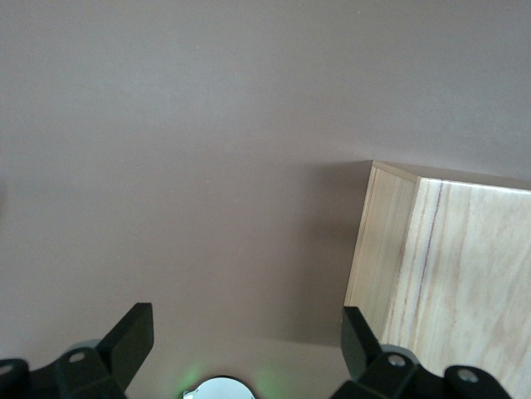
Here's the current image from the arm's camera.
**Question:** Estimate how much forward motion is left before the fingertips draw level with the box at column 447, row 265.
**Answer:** Roughly 26.3cm.

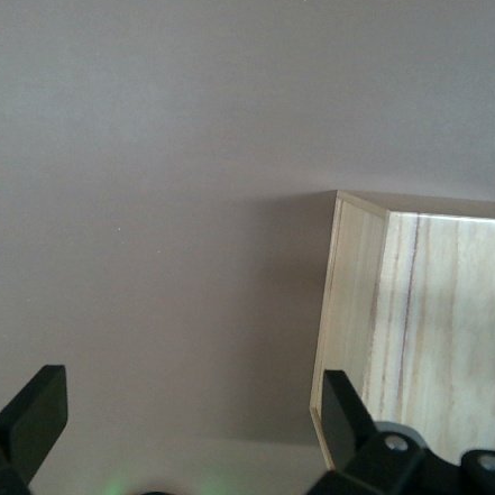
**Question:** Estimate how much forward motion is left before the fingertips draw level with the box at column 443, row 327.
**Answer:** Roughly 26.4cm.

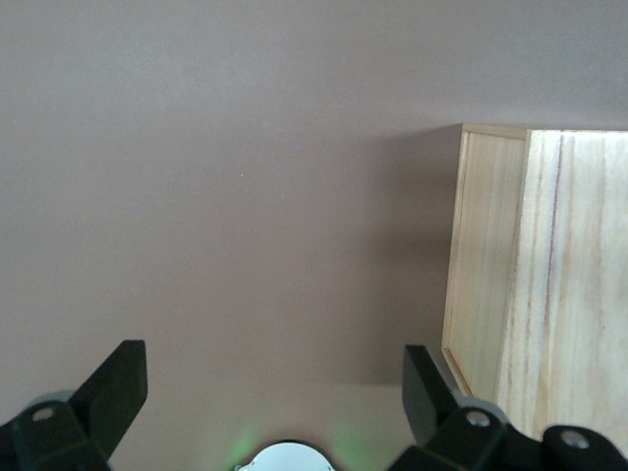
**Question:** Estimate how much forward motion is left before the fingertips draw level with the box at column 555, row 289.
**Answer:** Roughly 26.3cm.

